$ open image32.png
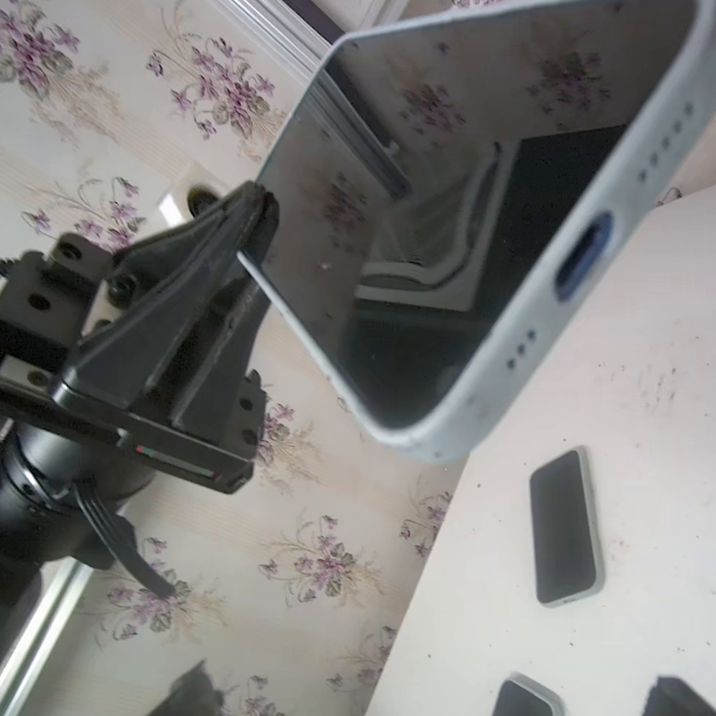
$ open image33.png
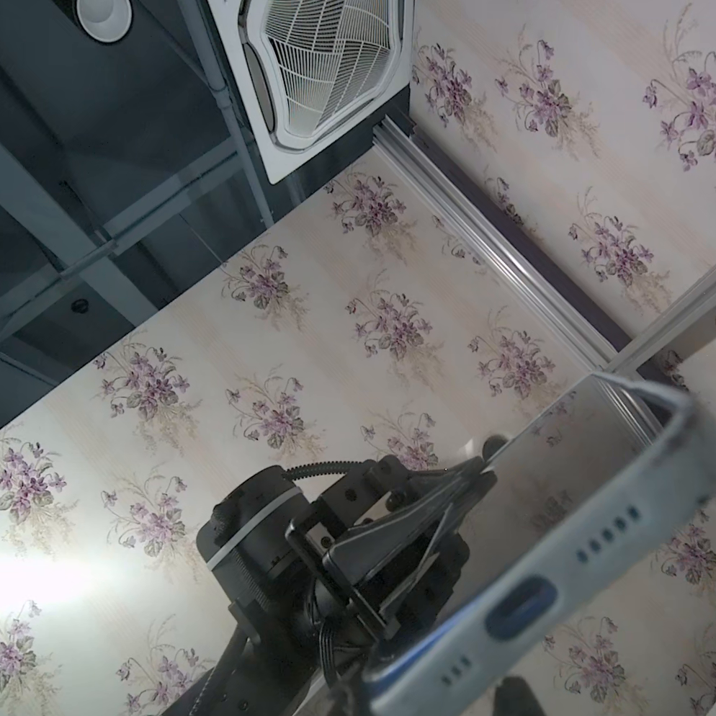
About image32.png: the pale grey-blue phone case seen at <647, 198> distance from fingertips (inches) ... 3.5
